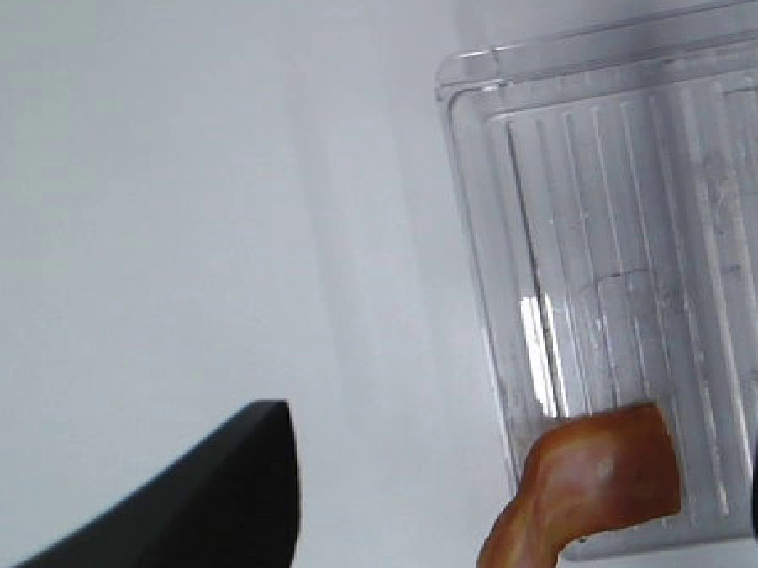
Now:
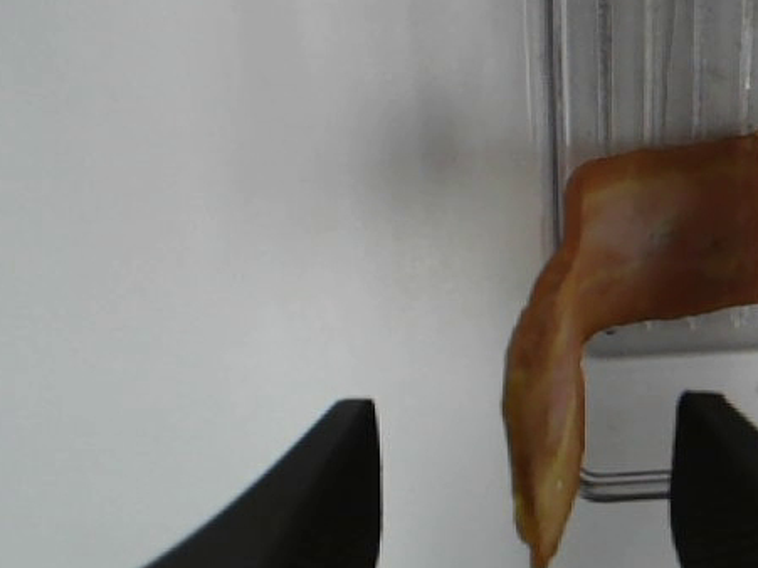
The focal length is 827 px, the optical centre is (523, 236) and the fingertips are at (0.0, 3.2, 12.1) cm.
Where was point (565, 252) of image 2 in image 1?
[522, 495]
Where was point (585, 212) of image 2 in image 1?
[546, 465]
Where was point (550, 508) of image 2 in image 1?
out of view
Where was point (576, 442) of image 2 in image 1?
out of view
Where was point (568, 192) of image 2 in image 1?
[531, 453]
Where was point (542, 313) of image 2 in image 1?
[495, 538]
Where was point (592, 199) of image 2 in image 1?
[553, 454]
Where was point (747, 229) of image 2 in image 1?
[657, 465]
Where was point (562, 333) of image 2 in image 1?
[517, 547]
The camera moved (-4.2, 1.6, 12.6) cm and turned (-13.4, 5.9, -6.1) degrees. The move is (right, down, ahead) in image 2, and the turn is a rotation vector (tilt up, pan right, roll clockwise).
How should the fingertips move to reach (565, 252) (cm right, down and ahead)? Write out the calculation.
In image 1: (522, 495)
Lens distortion: small
Corrected for the turn = (522, 495) rotated by (13.4, -5.9, 6.1) degrees = (422, 289)
Shift in x = 422 − 565 = -143 px
Pixels from centre = 422 − 523 = -101 px
Depth = (focal length × move right − pixels from centre × move ahead) ÷ shift = (827 × (-4.2) − (-101) × 12.6) ÷ (-143) = (-3473.4 − (-1272.6)) ÷ (-143) = -2200.8 ÷ (-143) = 15.4 cm
Right of the camera = (x − centre x) × depth ÷ focal length = (565 − 523) × 15.4 ÷ 827 = 0.8 cm
Down from the camera = (y − centre y) × depth ÷ focal length = (252 − 236) × 15.4 ÷ 827 = 0.3 cm
Offset = (right, down, depth) − fingertips = (0.8, 0.3, 15.4) − (0.0, 3.2, 12.1) = (0.8, -2.9, 3.3) cm
Between the fingers? no
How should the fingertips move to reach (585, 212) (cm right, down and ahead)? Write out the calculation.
In image 1: (546, 465)
Lens distortion: small
Corrected for the turn = (546, 465) rotated by (13.4, -5.9, 6.1) degrees = (448, 263)
Shift in x = 448 − 585 = -137 px
Pixels from centre = 448 − 523 = -75 px
Depth = (focal length × move right − pixels from centre × move ahead) ÷ shift = (827 × (-4.2) − (-75) × 12.6) ÷ (-137) = (-3473.4 − (-945)) ÷ (-137) = -2528.4 ÷ (-137) = 18.5 cm
Right of the camera = (x − centre x) × depth ÷ focal length = (585 − 523) × 18.5 ÷ 827 = 1.4 cm
Down from the camera = (y − centre y) × depth ÷ focal length = (212 − 236) × 18.5 ÷ 827 = -0.5 cm
Offset = (right, down, depth) − fingertips = (1.4, -0.5, 18.5) − (0.0, 3.2, 12.1) = (1.4, -3.7, 6.4) cm
Between the fingers? no
